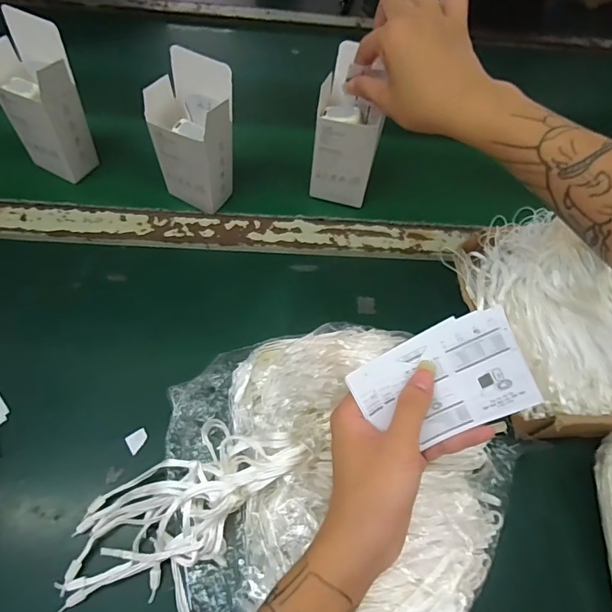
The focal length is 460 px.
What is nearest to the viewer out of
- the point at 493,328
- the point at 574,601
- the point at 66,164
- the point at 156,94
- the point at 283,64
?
the point at 493,328

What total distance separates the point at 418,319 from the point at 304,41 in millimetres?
485

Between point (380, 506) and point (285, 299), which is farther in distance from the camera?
point (285, 299)

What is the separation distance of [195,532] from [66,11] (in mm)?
735

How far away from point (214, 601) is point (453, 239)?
0.410 metres

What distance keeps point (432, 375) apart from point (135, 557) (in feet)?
0.818

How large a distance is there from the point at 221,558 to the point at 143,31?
2.285ft

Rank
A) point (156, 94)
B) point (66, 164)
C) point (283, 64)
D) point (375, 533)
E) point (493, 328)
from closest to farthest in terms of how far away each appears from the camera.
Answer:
point (375, 533), point (493, 328), point (156, 94), point (66, 164), point (283, 64)

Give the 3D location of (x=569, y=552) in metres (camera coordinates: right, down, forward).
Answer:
(0.218, 0.205, 0.379)

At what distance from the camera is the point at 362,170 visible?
0.483m

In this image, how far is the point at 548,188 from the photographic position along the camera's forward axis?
317 mm

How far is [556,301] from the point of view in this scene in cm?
39.6

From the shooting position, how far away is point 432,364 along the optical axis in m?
0.326

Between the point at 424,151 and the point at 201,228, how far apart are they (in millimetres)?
268

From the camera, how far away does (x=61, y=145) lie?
47.3cm

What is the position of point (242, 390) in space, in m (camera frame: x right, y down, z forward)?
(-0.052, 0.070, 0.374)

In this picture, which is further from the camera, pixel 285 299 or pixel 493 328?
pixel 285 299

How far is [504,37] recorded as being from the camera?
2.476 ft

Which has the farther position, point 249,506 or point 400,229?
point 400,229

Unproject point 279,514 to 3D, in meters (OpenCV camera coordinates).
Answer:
(-0.018, 0.148, 0.324)

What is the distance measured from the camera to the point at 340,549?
27.1cm

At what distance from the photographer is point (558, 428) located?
357 mm

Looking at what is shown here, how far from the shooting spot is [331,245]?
49.0 centimetres
